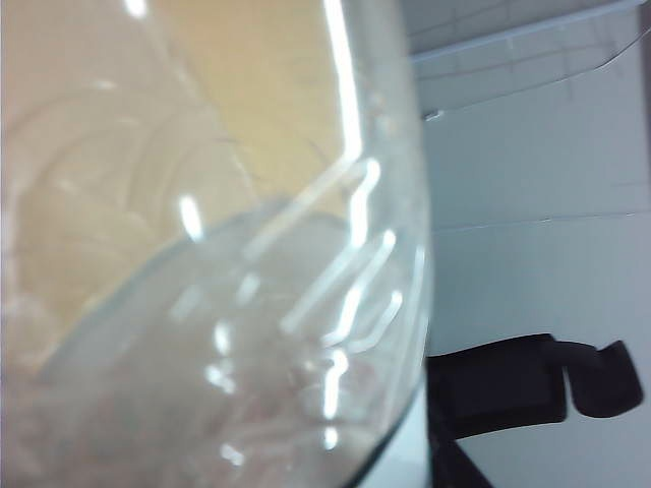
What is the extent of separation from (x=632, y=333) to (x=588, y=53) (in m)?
0.916

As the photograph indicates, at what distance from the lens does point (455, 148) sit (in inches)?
63.27

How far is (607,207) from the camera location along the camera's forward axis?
4.902 feet

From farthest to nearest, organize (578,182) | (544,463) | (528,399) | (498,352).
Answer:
(544,463) > (578,182) > (498,352) > (528,399)

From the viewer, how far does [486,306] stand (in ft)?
5.507

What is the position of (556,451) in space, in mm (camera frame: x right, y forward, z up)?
(824, 1698, -766)

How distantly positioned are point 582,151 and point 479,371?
0.792 m

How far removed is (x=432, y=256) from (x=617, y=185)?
24.59 inches

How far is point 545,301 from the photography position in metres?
1.618

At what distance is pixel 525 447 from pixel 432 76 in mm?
1388

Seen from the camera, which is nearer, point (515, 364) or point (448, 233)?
point (515, 364)

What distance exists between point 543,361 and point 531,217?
0.580 meters

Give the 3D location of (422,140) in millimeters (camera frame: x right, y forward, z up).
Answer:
(321, 1628, 358)

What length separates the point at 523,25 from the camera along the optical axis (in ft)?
4.822

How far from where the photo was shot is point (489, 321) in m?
1.685

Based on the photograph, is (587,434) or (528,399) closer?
(528,399)

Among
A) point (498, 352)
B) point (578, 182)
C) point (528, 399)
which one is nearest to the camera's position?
point (528, 399)

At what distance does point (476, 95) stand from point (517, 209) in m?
0.412

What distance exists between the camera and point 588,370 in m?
1.140

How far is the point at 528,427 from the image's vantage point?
1709 millimetres

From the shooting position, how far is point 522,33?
4.841 feet

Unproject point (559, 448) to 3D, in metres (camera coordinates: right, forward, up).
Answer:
(0.832, 1.692, -0.752)
